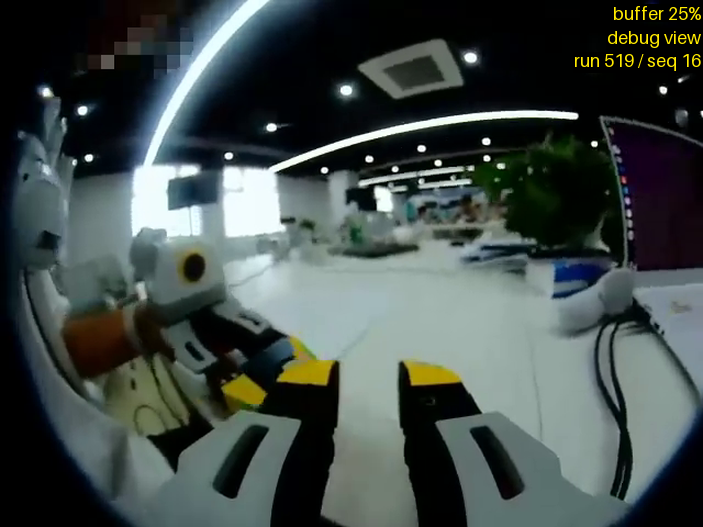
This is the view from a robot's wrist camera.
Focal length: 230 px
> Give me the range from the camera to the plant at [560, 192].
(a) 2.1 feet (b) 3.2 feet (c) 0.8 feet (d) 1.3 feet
(c)
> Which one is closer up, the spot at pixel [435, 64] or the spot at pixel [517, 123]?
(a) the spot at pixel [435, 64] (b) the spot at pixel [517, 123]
(a)
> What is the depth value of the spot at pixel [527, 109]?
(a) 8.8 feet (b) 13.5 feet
(a)
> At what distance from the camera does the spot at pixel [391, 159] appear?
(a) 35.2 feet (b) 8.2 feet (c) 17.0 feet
(c)
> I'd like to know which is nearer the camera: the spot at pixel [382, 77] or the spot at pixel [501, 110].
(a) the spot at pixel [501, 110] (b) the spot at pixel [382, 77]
(b)
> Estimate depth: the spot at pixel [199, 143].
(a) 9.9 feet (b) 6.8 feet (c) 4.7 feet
(a)
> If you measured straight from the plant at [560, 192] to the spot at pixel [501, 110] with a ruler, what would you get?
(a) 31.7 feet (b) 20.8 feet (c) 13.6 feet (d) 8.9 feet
(c)
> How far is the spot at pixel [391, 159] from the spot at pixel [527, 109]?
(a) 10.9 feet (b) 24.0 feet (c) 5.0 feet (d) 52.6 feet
(a)
